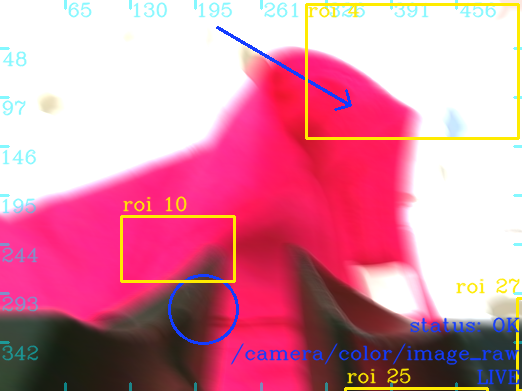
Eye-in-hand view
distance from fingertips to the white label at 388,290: 68 mm
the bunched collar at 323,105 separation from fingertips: 71 mm
